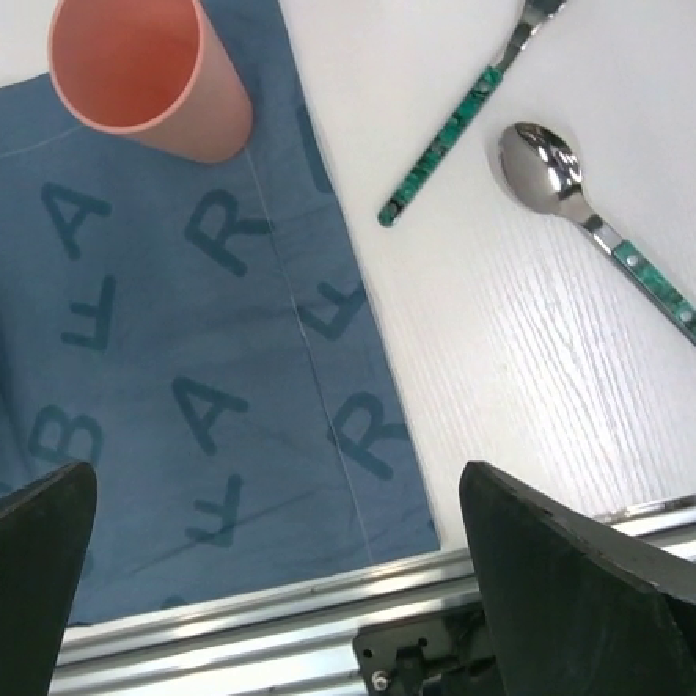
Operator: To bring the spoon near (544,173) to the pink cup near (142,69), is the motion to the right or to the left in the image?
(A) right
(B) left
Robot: B
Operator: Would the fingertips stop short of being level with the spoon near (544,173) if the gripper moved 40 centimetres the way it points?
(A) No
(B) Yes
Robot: A
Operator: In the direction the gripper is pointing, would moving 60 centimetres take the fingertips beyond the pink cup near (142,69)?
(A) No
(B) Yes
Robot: B
